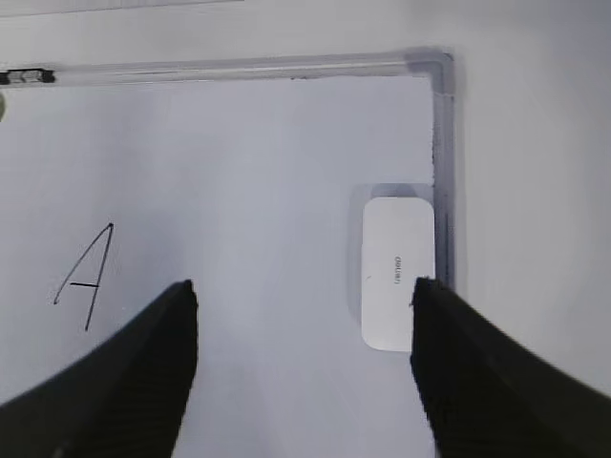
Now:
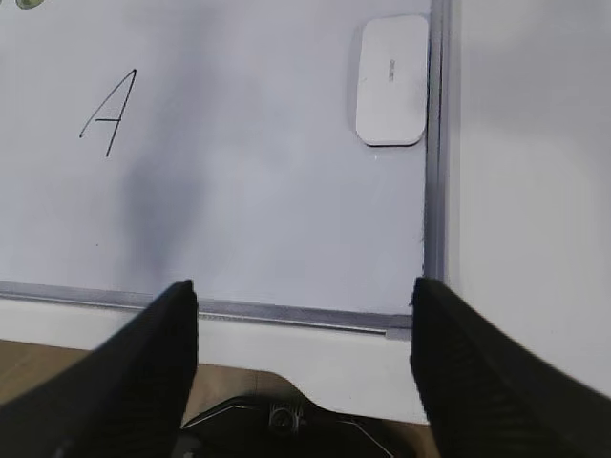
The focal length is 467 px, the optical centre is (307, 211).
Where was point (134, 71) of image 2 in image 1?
[110, 225]
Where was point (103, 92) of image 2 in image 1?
[77, 249]
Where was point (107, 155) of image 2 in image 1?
[86, 328]
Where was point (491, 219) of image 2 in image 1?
hidden
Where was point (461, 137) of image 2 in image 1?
hidden
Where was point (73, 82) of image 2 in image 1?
[42, 234]
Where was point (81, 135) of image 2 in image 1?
[55, 302]
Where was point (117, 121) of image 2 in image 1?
[95, 287]
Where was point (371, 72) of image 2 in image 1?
[376, 269]
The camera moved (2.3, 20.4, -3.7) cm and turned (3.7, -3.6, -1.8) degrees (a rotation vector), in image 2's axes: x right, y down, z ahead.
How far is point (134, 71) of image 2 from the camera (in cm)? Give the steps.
In image 1: (110, 225)
Lens distortion: small
With the camera's turn undone = (110, 225) rotated by (-3.7, 3.6, 1.8) degrees = (142, 249)
Parallax in y = 249 - 71 = 178 px
Pixels from centre = 249 - 211 = 38 px
Depth = (focal length * move down - pixels from centre * move ahead) / parallax = (467 * 20.4 - 38 * (-3.7)) / 178 = (9526.8 - (-140.6)) / 178 = 9667.4 / 178 = 54.3 cm
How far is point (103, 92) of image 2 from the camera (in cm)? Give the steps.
In image 1: (77, 249)
Lens distortion: small
With the camera's turn undone = (77, 249) rotated by (-3.7, 3.6, 1.8) degrees = (110, 271)
Parallax in y = 271 - 92 = 179 px
Pixels from centre = 271 - 211 = 60 px
Depth = (focal length * move down - pixels from centre * move ahead) / parallax = (467 * 20.4 - 60 * (-3.7)) / 179 = (9526.8 - (-222)) / 179 = 9748.8 / 179 = 54.5 cm
